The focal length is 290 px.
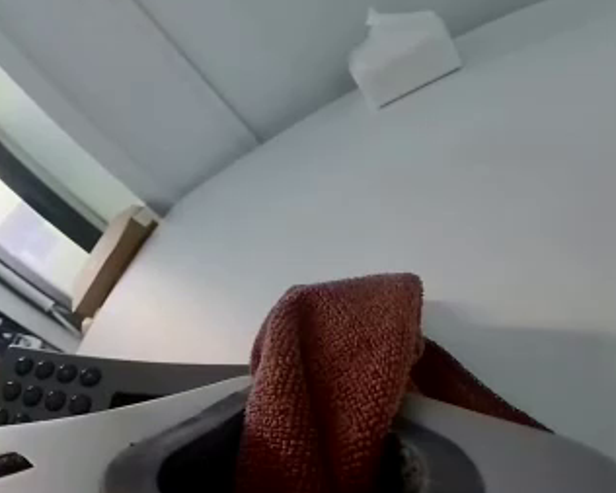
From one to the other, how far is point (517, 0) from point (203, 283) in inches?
22.12

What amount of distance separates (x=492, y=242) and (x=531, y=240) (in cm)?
1.8

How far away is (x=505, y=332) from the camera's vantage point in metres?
0.099

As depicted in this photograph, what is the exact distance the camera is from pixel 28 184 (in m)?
1.111

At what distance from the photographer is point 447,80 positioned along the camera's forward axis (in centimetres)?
23.5

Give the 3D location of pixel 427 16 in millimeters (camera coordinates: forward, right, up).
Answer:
(213, 109, 205)

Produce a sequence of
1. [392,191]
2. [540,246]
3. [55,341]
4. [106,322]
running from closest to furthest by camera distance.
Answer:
1. [540,246]
2. [392,191]
3. [106,322]
4. [55,341]

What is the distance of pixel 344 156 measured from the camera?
269 mm

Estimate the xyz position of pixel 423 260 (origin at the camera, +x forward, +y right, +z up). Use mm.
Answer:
(144, 59, -7)

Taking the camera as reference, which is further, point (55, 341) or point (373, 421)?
point (55, 341)

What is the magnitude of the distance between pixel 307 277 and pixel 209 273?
14.5cm

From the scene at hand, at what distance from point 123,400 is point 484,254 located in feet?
0.548

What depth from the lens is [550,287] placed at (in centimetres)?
9.6

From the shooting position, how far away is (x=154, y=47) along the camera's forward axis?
0.422m

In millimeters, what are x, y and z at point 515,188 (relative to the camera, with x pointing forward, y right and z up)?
(132, 106, 29)

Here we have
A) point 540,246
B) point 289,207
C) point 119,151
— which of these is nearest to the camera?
point 540,246

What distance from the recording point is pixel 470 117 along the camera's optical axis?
18.6 centimetres

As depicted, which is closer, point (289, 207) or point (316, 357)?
point (316, 357)

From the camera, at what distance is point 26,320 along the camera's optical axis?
2.312 metres

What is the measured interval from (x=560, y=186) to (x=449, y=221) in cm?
5.8

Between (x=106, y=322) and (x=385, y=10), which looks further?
(x=106, y=322)

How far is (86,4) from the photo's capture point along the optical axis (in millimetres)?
357

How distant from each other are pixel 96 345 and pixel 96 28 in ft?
1.875
